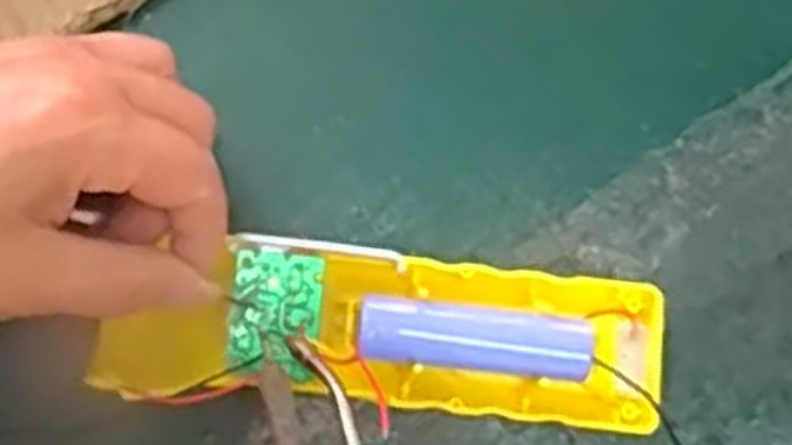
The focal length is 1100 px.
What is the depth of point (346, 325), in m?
0.301
